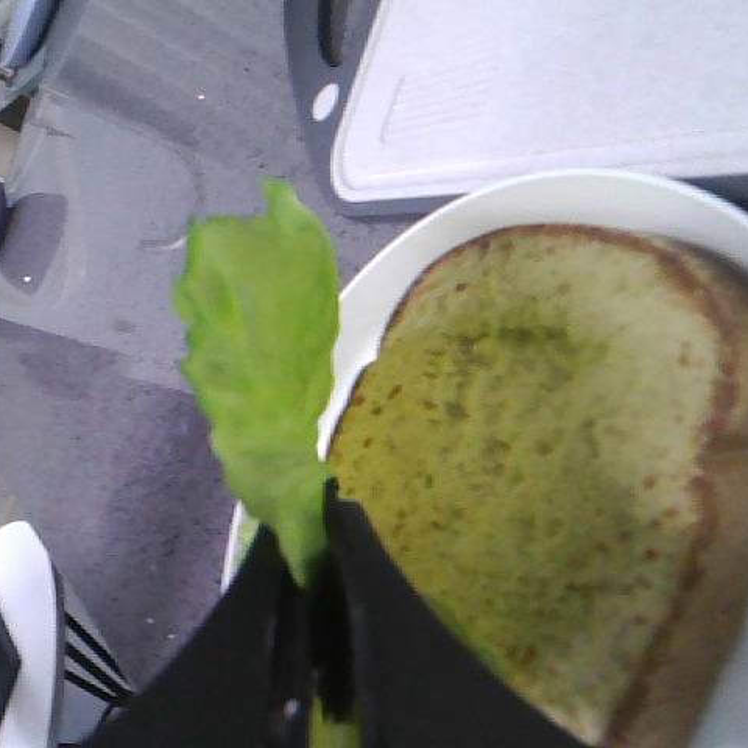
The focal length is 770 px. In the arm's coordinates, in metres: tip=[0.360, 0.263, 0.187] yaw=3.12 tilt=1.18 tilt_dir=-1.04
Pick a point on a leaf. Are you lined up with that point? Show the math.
Leaf: pixel (257, 343)
Going straight down, the gripper lands at: (542, 612)
Error right in the image ≈ 0.018 m (measured in the arm's xy plane; from this camera angle, the point appears left of the landing spot)
Error up in the image ≈ 0.022 m
Image right, in the arm's axes = (cos(yaw), sin(yaw)) = (cos(3.12), sin(3.12)) = (-1.000, 0.022)
Image up, in the arm's axes = (-sin(yaw), cos(yaw)) = (-0.022, -1.000)
Move = error right × image right + error up × image up = 0.018 × (-1.000, 0.022) + 0.022 × (-0.022, -1.000) = (-0.018, -0.022) m
Target = tip + move = (0.360, 0.263) + (-0.018, -0.022) = (0.342, 0.241) m
Length of the move = √((-0.018)² + (-0.022)²) = 0.028 m
Lined up (within 0.02 m)? 0.028 ≥ 0.02, so no
